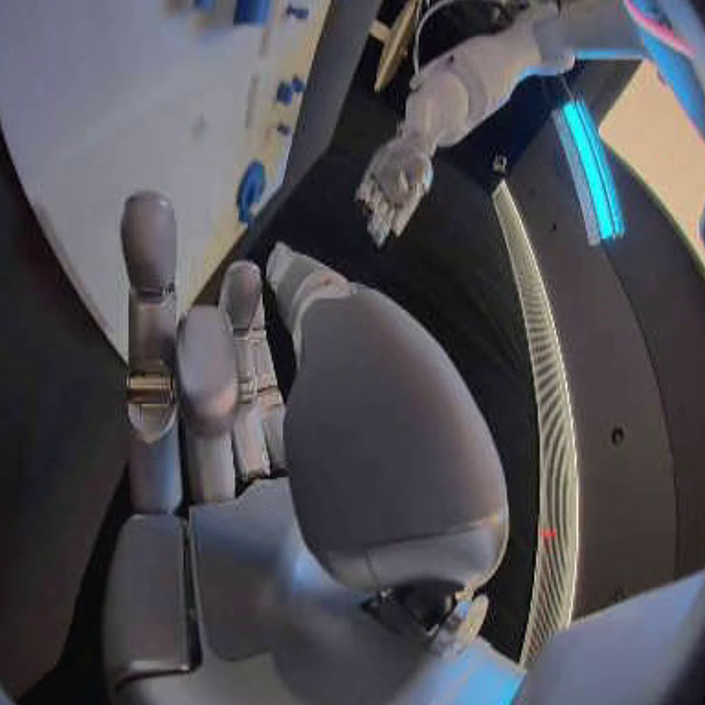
1. Depth to the spot at pixel [487, 164], please. In m, please. Reply in plain English.
Close to 2.53 metres.
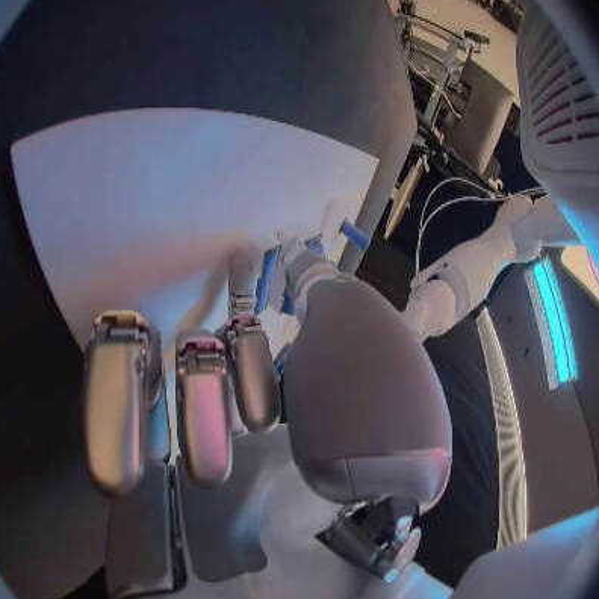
2. Depth to the spot at pixel [439, 345], please. In m, please. Reply in plain English.
Close to 1.66 metres.
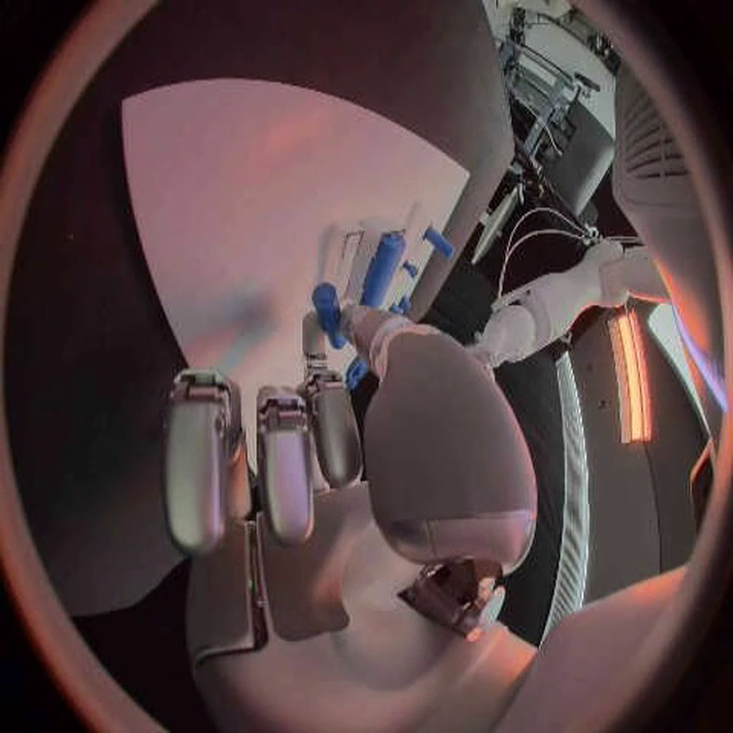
3. Depth to the white plate seen at [243, 228], please. In m, please. Reply in plain English.
Close to 0.08 metres.
